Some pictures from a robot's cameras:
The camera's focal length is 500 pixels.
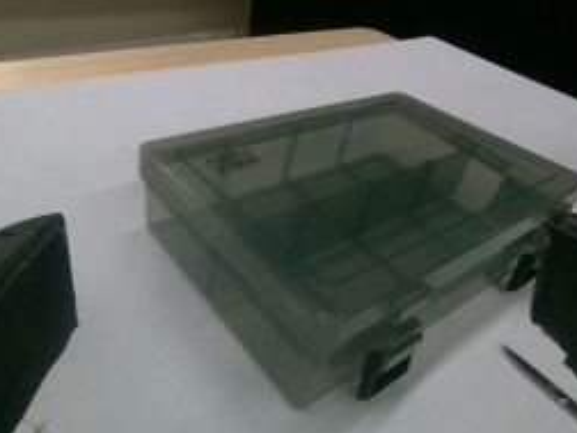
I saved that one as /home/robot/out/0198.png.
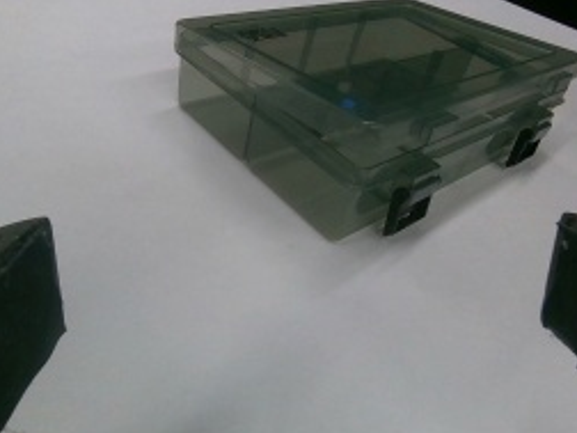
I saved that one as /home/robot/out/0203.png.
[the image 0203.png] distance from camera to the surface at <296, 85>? 20.7 cm
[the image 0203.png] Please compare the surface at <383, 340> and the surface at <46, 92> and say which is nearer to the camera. The surface at <383, 340>
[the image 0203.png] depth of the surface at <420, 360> 18.2 cm
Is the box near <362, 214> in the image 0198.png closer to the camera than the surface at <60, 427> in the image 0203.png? No
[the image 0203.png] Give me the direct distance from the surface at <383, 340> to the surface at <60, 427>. 11.0 cm
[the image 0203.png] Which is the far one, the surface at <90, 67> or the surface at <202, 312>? The surface at <90, 67>
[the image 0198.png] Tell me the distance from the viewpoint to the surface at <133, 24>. 160.6 cm
